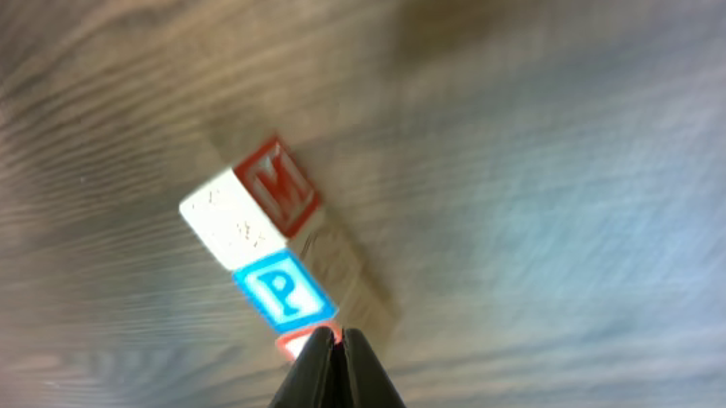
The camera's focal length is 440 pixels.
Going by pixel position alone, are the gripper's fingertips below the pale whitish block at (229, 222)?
Yes.
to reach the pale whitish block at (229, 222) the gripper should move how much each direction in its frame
Move the gripper 3.5cm to the left, 0.3cm up and 5.4cm forward.
